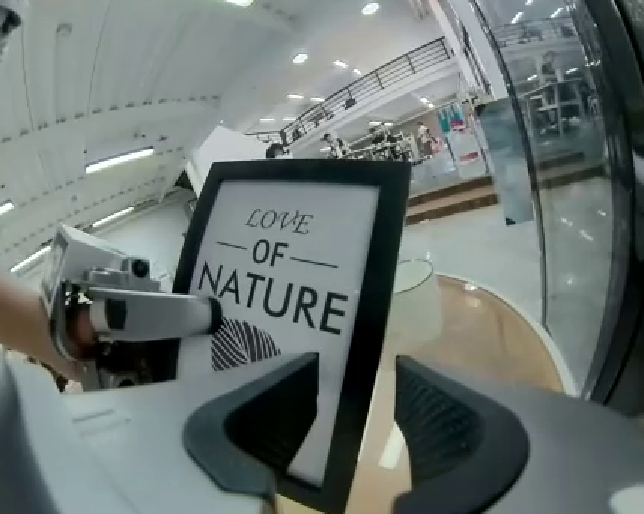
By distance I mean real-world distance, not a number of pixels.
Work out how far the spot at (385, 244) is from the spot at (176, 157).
approximately 6.136m

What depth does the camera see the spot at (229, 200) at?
approximately 0.156m

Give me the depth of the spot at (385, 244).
approximately 0.109m

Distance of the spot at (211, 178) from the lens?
approximately 0.169m

